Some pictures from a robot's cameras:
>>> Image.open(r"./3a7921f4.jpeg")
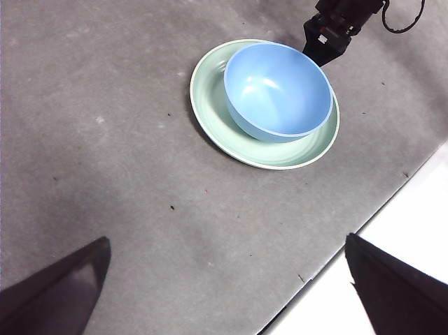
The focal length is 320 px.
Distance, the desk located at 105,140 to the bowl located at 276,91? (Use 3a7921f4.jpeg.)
Approx. 9 in
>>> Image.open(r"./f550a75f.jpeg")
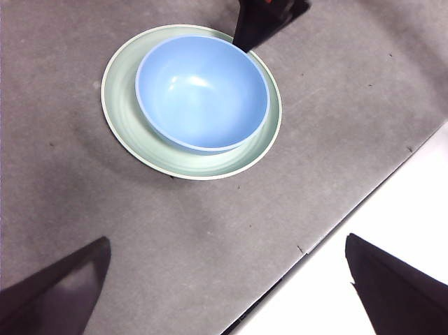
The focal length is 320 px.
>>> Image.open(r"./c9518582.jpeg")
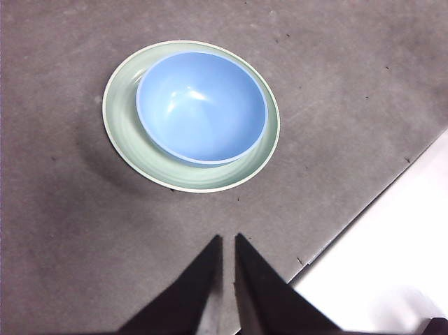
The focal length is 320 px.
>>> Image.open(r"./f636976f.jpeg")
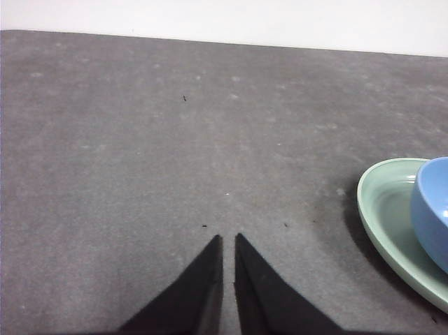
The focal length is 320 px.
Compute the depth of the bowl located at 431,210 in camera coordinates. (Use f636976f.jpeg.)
Approx. 9 in
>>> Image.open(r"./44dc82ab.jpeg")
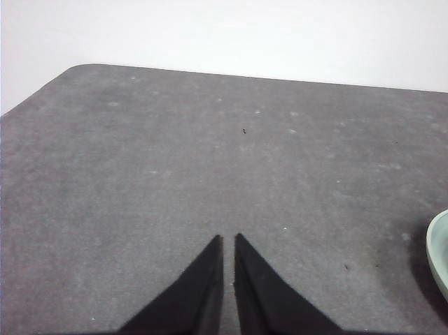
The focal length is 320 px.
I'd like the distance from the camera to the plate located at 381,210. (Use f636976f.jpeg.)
Approx. 12 in
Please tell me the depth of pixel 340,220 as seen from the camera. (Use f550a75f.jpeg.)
Approx. 14 in
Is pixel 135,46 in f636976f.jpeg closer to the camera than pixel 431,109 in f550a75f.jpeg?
No
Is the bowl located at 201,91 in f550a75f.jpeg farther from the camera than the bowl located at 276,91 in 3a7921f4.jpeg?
No
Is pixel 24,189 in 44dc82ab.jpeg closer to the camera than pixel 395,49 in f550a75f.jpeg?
Yes
